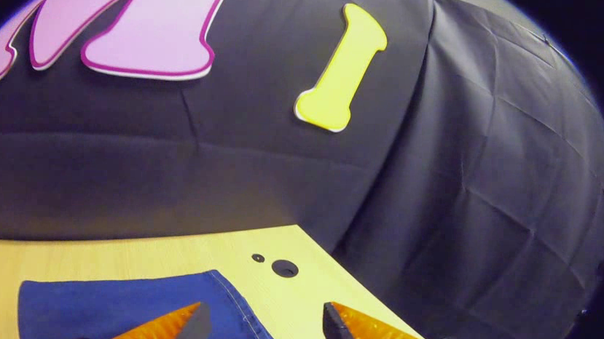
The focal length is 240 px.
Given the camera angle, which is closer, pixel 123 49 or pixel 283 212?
pixel 123 49

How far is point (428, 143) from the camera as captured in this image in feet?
1.79

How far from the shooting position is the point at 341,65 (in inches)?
14.05

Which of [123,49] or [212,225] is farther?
[212,225]

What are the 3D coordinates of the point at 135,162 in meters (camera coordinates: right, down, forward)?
(-0.211, -0.018, 0.244)

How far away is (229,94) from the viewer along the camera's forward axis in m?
0.27

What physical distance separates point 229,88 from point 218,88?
15 millimetres

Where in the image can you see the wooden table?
(109, 252)

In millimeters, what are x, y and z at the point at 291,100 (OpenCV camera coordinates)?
(-13, -119, 337)

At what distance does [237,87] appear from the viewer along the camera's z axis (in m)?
0.28

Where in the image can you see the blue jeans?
(95, 301)

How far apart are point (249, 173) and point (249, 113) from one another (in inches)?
4.61

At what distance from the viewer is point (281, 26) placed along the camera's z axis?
0.26 metres

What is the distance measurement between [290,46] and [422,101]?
1.396 ft

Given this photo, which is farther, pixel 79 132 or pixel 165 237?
pixel 165 237

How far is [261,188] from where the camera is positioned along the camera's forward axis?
1.340 feet

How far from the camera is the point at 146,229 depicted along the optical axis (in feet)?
1.01

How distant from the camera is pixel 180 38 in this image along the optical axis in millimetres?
190

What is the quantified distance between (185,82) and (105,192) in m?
0.20
